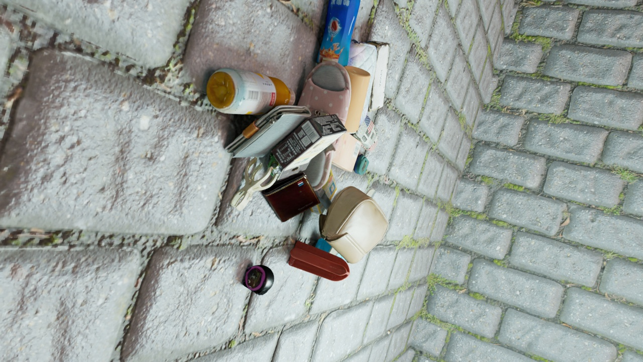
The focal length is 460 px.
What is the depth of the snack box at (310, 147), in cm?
85.7
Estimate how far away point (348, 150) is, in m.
1.154
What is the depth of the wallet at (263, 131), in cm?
79.1
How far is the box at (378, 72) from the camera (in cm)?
116.7
